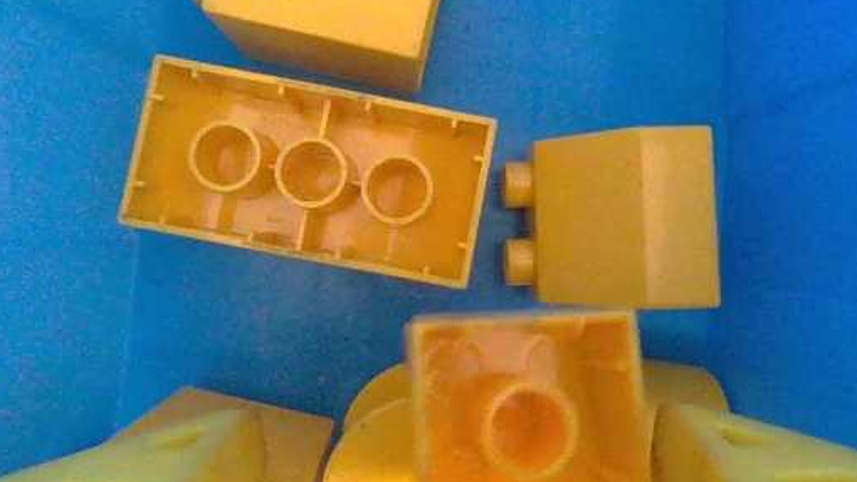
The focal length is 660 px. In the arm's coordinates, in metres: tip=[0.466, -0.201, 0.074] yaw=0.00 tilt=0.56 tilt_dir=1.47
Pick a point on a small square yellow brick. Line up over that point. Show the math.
Small square yellow brick: at (526, 439)
Going straight down, the gripper lands at: (456, 443)
Offset right in the image ≈ 0.008 m
Offset up in the image ≈ 0.004 m
Image right, in the arm's axes = (cos(yaw), sin(yaw)) = (cos(0.00), sin(0.00)) = (1.000, 0.000)
Image up, in the arm's axes = (-sin(yaw), cos(yaw)) = (0.000, 1.000)
Move = offset right × image right + offset up × image up = 0.008 × (1.000, 0.000) + 0.004 × (0.000, 1.000) = (0.008, 0.004) m
New position = tip + move = (0.466, -0.201) + (0.008, 0.004) = (0.474, -0.197) m
Length of the move = √(0.008² + 0.004²) = 0.009 m
Lined up to begin with (within 0.02 m)? 0.009 < 0.02, so yes
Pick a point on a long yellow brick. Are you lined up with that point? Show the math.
Long yellow brick: at (308, 170)
Going straight down, the gripper lands at: (456, 443)
Offset right in the image ≈ -0.026 m
Offset up in the image ≈ 0.044 m
Image right, in the arm's axes = (cos(yaw), sin(yaw)) = (cos(0.00), sin(0.00)) = (1.000, 0.000)
Image up, in the arm's axes = (-sin(yaw), cos(yaw)) = (0.000, 1.000)
Move = offset right × image right + offset up × image up = -0.026 × (1.000, 0.000) + 0.044 × (0.000, 1.000) = (-0.026, 0.044) m
New position = tip + move = (0.466, -0.201) + (-0.026, 0.044) = (0.440, -0.157) m
Length of the move = √((-0.026)² + 0.044²) = 0.051 m
Lined up (within 0.02 m)? 0.051 ≥ 0.02, so no
